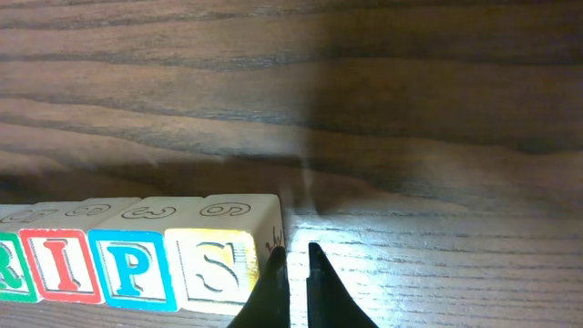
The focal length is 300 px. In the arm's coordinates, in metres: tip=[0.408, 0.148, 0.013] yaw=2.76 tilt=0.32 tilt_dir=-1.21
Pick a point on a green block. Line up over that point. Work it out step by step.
Green block: pixel (16, 285)
Spot straight below the gripper: (300, 242)
Offset right in the image ≈ -0.105 m
Offset up in the image ≈ -0.016 m
Image right, in the arm's axes = (cos(yaw), sin(yaw)) = (cos(2.76), sin(2.76)) = (-0.928, 0.372)
Image up, in the arm's axes = (-sin(yaw), cos(yaw)) = (-0.372, -0.928)
Move = offset right · image right + offset up · image up = -0.105 · (-0.928, 0.372) + (-0.016) · (-0.372, -0.928) = (0.103, -0.024) m
Target = tip + move = (0.408, 0.148) + (0.103, -0.024) = (0.511, 0.124) m
Length of the move = √(0.103² + (-0.024)²) = 0.106 m
Already lined up (within 0.02 m)? 0.106 ≥ 0.02, so no
